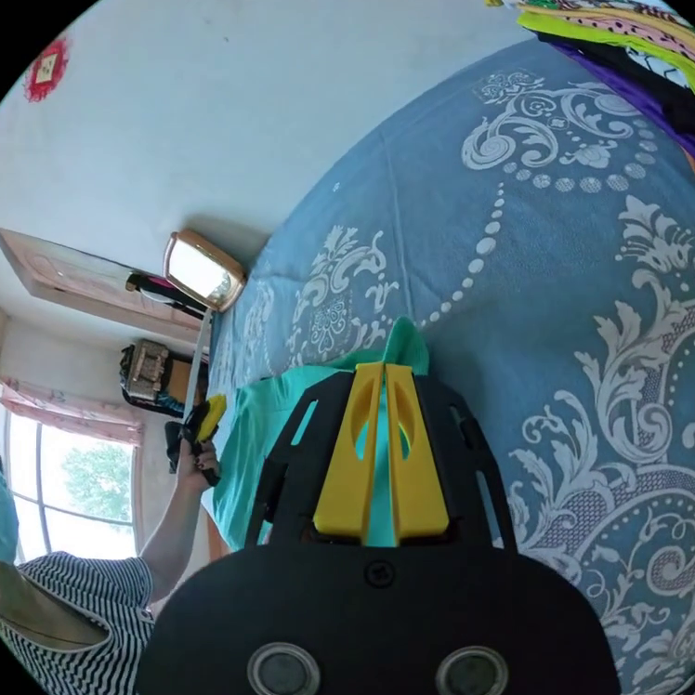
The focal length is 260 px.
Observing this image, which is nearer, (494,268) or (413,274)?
(494,268)

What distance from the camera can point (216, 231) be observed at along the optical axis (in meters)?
1.172

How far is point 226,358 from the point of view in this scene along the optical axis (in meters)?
1.307

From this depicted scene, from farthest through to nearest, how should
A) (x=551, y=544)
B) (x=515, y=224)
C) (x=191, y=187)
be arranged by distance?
(x=191, y=187) → (x=515, y=224) → (x=551, y=544)

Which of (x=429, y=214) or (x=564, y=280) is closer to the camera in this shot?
(x=564, y=280)

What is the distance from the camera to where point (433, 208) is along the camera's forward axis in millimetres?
370

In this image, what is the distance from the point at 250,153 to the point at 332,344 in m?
0.818

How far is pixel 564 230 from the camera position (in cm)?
19.6

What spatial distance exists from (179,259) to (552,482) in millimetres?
1696

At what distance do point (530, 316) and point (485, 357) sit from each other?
0.062m

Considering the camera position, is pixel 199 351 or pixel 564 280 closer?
pixel 564 280

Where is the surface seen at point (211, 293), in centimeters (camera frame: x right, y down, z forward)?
(-86.1, -35.1, 153.0)

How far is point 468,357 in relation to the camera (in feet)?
0.851

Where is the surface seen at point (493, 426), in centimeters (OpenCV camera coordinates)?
(13.8, 7.4, 21.4)

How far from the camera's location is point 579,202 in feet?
0.605

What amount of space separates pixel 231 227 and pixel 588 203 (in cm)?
132.9

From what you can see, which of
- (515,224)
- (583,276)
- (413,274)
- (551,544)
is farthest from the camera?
(413,274)

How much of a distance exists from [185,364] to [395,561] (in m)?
3.850

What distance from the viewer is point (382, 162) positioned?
1.773 feet

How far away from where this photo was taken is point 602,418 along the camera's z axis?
135 mm

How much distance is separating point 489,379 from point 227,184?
116.7 centimetres

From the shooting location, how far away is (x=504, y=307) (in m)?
0.239

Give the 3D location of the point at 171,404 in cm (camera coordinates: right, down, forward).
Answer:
(-232.9, 68.0, 296.5)
